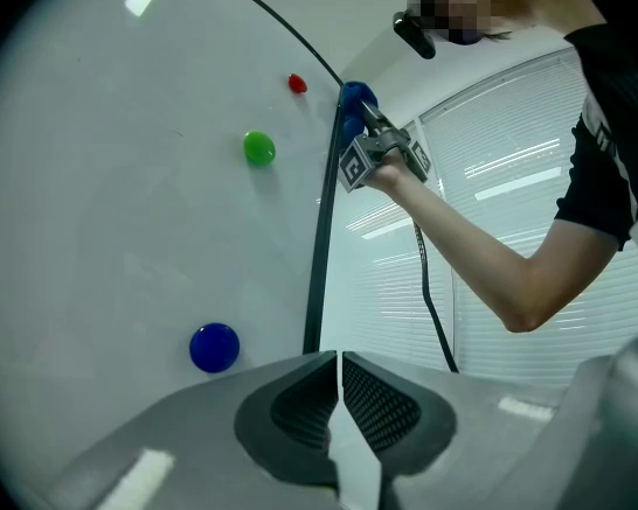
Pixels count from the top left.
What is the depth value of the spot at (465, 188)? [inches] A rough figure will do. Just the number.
20
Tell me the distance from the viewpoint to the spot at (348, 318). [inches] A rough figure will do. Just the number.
34
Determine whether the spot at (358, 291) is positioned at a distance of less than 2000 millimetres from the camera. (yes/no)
Yes
